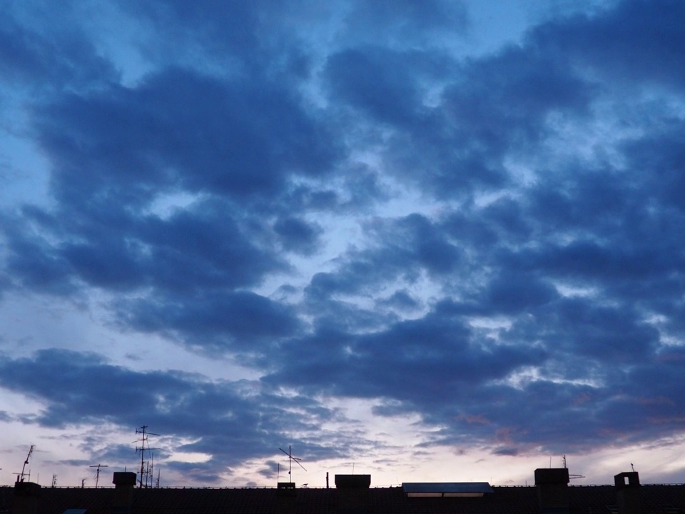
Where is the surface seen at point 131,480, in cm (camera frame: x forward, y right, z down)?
(6447, -1621, 1720)

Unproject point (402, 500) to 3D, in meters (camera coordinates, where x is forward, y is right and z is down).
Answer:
(66.39, 4.79, 19.34)

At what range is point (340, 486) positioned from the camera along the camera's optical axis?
6289 centimetres

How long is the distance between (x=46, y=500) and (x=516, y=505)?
36.4 metres

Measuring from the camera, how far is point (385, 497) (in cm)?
6690

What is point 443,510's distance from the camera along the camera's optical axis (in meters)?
64.4

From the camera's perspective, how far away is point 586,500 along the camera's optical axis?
6573 cm

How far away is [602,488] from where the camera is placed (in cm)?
6759

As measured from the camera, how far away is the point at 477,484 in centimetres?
6860

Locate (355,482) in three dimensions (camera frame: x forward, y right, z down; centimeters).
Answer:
(6273, 99, 1693)

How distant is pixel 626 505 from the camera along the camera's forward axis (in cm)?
6047

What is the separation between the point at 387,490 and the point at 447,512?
6.21m

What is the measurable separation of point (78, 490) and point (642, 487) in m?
45.4

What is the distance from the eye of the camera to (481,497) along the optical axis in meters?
66.5

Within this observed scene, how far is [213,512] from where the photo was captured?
6480 centimetres

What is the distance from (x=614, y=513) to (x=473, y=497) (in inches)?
420
